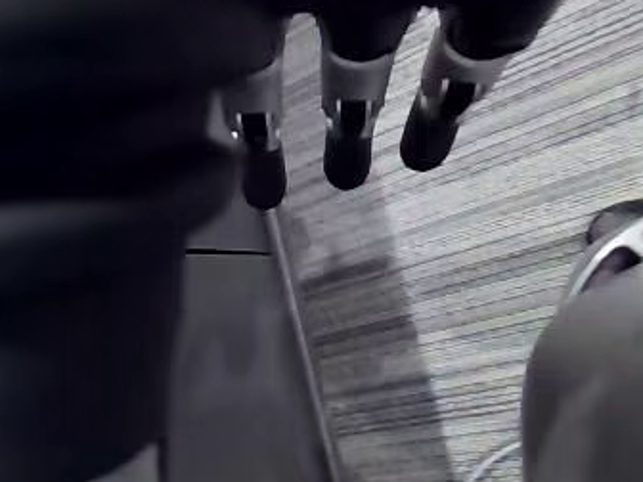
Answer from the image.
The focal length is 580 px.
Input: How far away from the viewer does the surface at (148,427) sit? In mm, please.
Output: 69 millimeters
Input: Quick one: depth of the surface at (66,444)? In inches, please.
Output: 2.4 inches
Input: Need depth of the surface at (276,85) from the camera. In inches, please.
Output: 5.5 inches
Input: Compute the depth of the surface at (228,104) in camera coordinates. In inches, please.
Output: 5.2 inches
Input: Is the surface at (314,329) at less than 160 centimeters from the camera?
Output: yes
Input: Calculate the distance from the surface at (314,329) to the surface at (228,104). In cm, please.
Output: 56.1 centimeters
